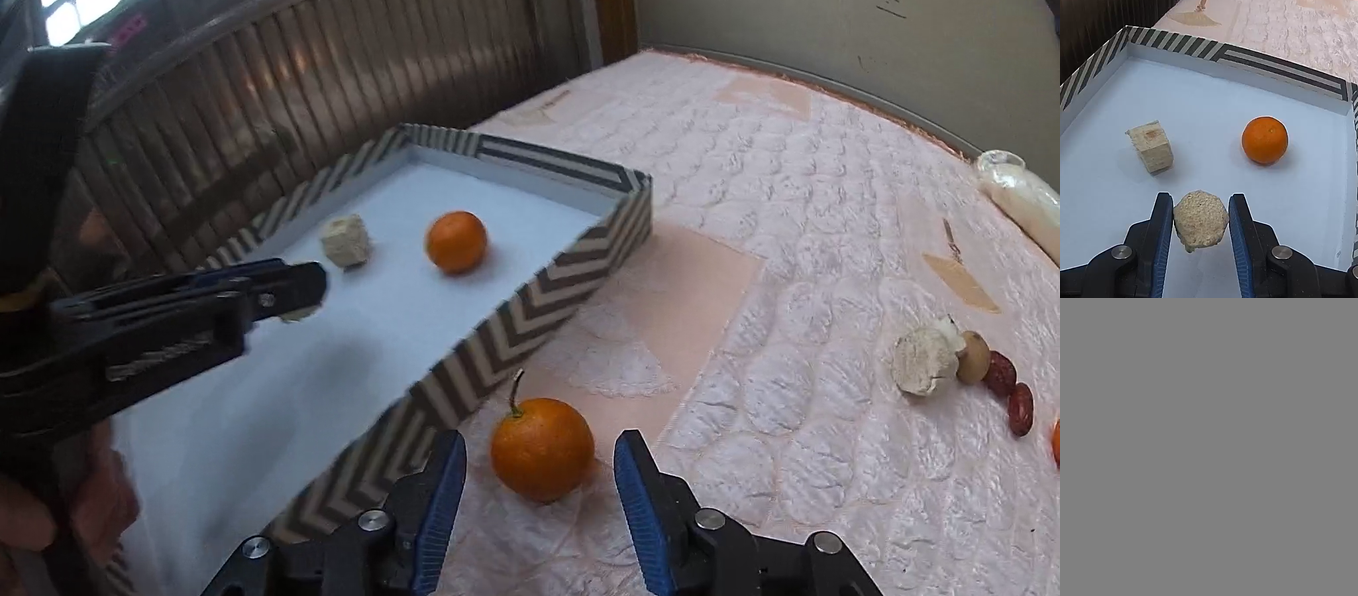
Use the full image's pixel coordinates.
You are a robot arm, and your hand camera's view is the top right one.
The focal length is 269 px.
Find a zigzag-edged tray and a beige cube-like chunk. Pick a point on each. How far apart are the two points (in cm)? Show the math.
Zigzag-edged tray: pixel (1238, 59), depth: about 22.4 cm
Beige cube-like chunk: pixel (1153, 147), depth: about 15.8 cm
Gap in the image plane: about 9.6 cm
Depth gap = 22.4 - 15.8 = 6.6 cm
Straight-line distance = sqrt(gap in the image plane^2 + depth gap^2) = sqrt(9.6^2 + 6.6^2) = 11.6 cm
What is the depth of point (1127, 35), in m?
0.239
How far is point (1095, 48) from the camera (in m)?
0.427
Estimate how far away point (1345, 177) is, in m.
0.181
